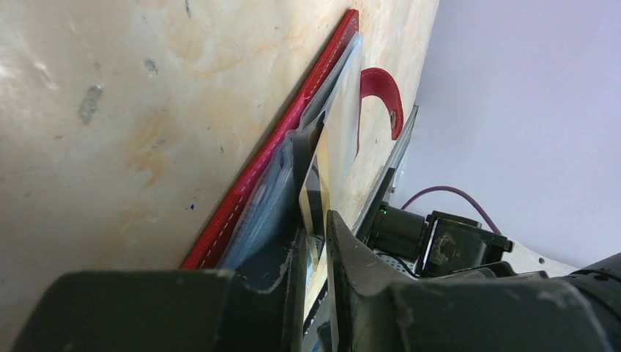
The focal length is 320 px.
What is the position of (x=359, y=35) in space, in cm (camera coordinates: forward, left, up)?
(14.8, -2.0, 6.6)

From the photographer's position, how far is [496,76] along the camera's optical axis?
1.808 feet

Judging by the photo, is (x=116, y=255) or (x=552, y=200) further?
(x=552, y=200)

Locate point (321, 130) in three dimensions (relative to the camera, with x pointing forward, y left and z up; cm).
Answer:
(12.8, -0.2, 1.8)

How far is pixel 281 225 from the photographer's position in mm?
112

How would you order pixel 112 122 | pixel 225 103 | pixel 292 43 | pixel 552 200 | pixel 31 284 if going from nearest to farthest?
pixel 31 284, pixel 112 122, pixel 225 103, pixel 292 43, pixel 552 200

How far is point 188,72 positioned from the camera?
0.218ft

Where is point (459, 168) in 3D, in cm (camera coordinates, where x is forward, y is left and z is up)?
(67.4, -30.8, 1.7)

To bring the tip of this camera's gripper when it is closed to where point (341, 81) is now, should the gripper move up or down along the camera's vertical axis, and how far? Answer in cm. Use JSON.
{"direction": "up", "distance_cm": 6.1}

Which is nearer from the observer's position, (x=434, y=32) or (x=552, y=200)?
(x=434, y=32)

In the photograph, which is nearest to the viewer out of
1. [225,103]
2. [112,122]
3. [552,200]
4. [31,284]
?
[31,284]

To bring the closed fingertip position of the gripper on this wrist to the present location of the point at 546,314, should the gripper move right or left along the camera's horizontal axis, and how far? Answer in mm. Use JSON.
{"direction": "right", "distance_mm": 22}

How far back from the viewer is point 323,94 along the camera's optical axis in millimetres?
127

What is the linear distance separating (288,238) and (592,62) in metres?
0.610

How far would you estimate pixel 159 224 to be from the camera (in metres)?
0.071

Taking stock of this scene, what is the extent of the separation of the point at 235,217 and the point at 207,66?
44 mm

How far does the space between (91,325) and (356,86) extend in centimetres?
15.5

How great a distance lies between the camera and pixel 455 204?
0.720 m

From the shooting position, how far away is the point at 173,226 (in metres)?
0.076

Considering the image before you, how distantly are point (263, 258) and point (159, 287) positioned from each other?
0.187 feet

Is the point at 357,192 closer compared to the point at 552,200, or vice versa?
the point at 357,192

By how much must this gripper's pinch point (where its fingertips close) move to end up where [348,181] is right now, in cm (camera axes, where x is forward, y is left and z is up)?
(9.9, -2.6, 1.5)

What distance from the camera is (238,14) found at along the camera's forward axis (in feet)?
0.247

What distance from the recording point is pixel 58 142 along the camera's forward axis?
0.155 feet

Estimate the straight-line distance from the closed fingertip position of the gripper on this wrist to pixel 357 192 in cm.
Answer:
15.4

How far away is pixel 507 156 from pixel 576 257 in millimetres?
286

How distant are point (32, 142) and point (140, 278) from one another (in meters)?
0.029
